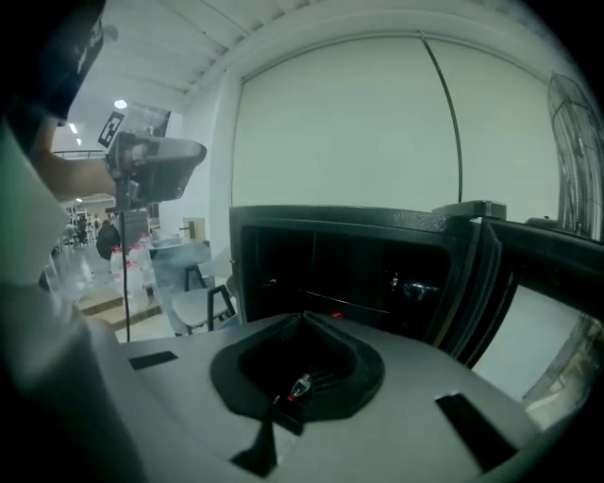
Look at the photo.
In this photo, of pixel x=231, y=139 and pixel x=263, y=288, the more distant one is pixel x=231, y=139.
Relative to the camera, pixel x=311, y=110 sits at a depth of 29 inches.
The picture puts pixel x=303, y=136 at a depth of 32 inches.
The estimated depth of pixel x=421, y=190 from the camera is 23 inches.
